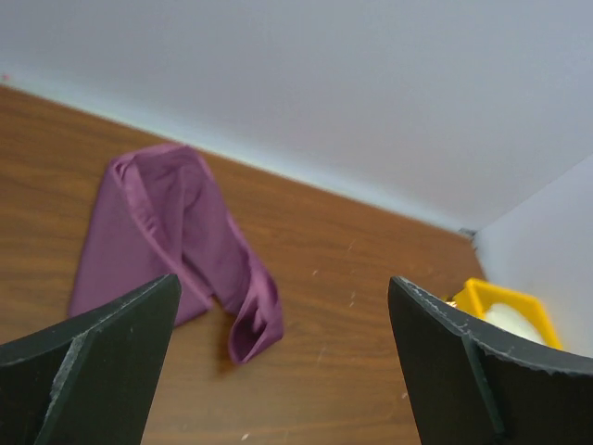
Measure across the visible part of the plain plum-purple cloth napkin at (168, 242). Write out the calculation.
Real span ~ 25.3 cm
Edges: (91, 220), (266, 270)
Span in the image = sqrt((266 - 91)**2 + (270 - 220)**2) = 182 px
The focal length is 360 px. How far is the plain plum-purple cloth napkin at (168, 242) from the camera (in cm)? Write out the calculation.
Depth = focal length * real span / span in the image = 360 * 25.3 / 182 = 50.0 cm
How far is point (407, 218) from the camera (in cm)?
84.6
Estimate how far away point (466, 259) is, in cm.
87.4
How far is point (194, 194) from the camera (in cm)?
58.7
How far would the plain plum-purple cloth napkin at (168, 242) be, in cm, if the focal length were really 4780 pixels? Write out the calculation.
Depth = focal length * real span / span in the image = 4780 * 25.3 / 182 = 664.5 cm
